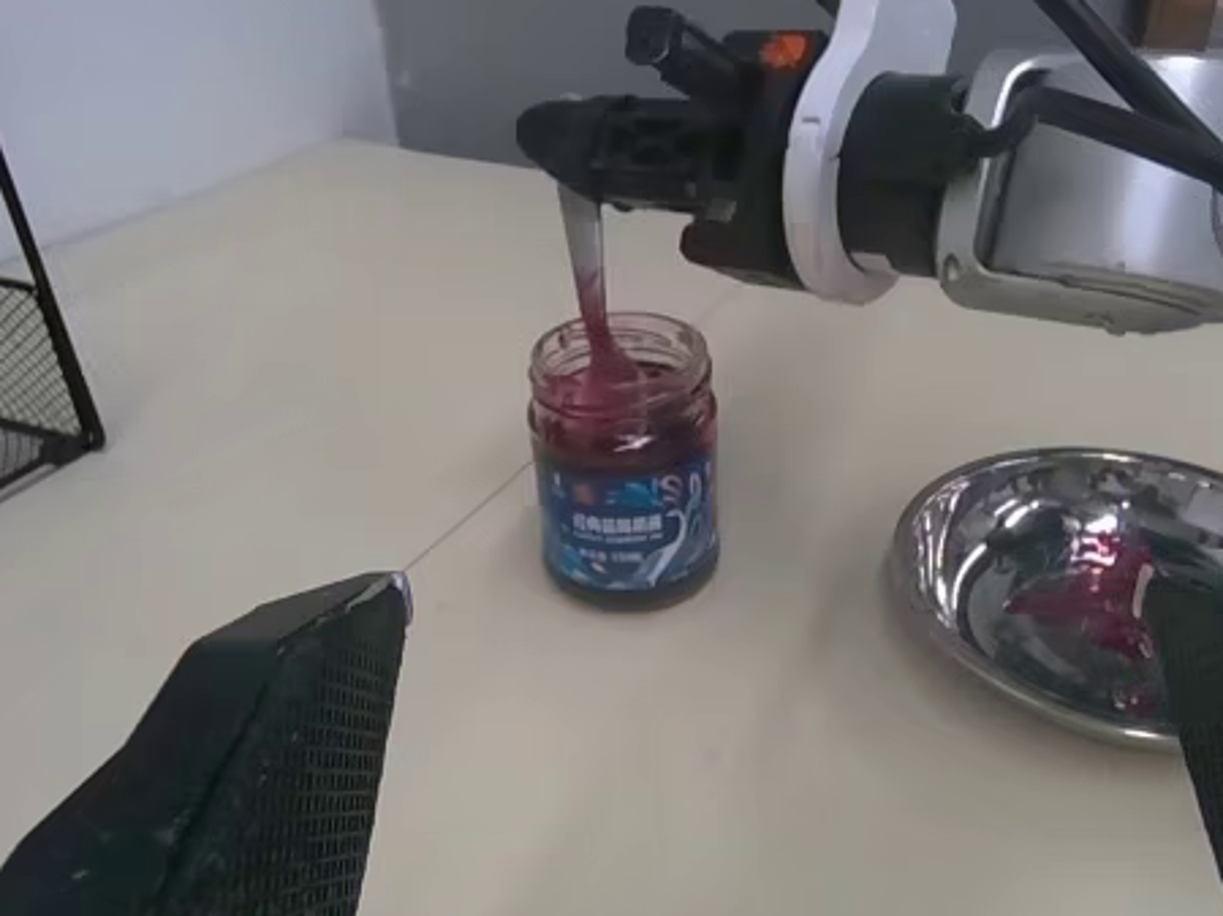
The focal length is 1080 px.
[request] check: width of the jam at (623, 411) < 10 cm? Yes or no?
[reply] Yes
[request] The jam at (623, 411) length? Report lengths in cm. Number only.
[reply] 8.9
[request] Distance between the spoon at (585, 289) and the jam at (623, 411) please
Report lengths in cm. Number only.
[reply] 5.5
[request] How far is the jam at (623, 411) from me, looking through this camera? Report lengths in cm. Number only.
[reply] 29.9
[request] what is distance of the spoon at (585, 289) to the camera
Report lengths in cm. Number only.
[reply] 33.2
